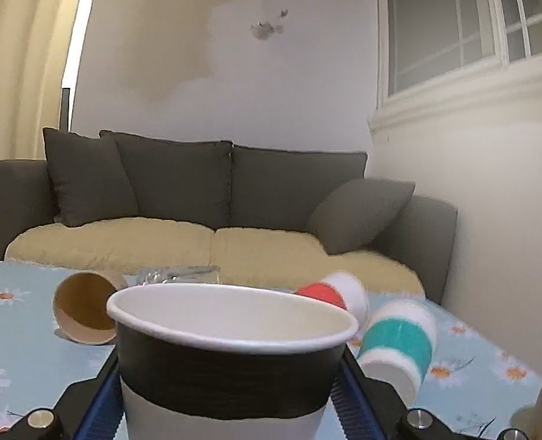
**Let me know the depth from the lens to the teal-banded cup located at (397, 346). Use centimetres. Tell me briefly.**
Depth: 23.8 centimeters.

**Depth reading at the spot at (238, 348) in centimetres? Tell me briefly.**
Maybe 6.9 centimeters.

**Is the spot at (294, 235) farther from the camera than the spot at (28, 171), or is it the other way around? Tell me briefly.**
the spot at (294, 235)

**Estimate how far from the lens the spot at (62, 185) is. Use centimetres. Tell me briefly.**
Roughly 93.9 centimeters from the viewpoint.

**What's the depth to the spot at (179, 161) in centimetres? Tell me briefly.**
About 129.7 centimeters.

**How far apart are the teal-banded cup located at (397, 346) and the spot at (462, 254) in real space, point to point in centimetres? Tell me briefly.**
Around 78.2 centimeters.

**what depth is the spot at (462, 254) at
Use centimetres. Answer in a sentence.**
The spot at (462, 254) sits about 88.5 centimeters away.

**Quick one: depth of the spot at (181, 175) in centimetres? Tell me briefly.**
129.5 centimeters, roughly.

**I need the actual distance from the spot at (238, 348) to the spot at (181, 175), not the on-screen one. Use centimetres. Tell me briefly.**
Just about 128.3 centimeters.

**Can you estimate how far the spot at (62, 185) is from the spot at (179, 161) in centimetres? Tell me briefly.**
About 46.6 centimeters.

